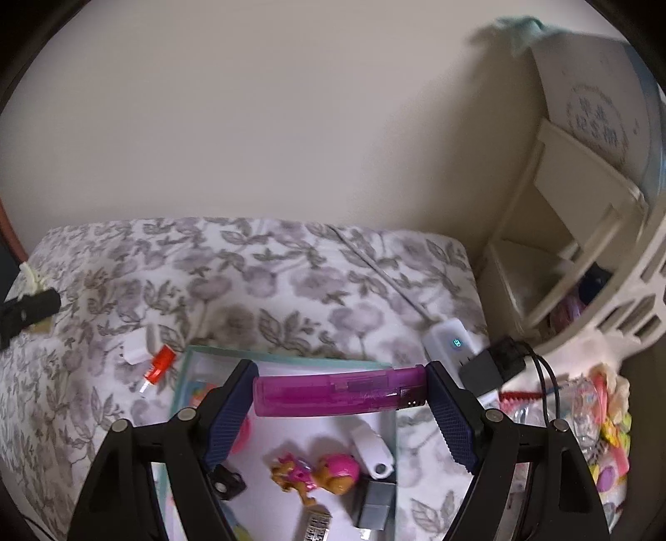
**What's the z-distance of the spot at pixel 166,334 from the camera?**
Looks like 0.288 m.

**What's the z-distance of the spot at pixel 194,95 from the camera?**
Looks like 0.268 m.

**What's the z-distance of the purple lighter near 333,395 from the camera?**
Looks like 0.104 m.

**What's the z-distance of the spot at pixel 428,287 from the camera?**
Looks like 0.364 m.

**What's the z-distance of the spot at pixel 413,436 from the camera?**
Looks like 0.238 m.

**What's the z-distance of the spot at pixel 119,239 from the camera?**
Looks like 0.396 m.

